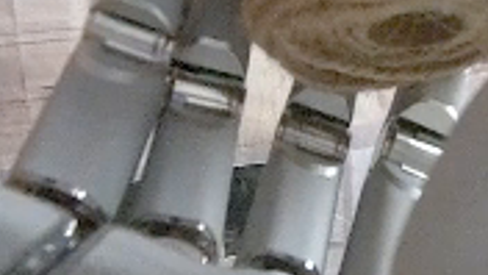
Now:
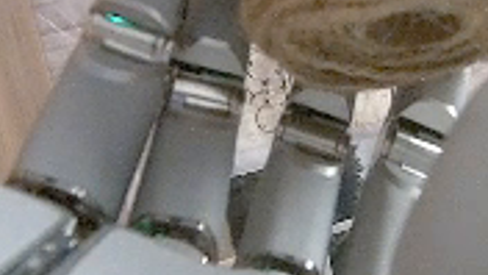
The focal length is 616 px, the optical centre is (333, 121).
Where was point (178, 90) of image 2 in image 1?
moved
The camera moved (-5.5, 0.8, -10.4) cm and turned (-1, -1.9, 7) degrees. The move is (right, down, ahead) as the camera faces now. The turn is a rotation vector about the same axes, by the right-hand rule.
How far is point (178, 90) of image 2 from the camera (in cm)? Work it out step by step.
In image 1: it moved, so can't triangulate
Depth ~ 11.8 cm
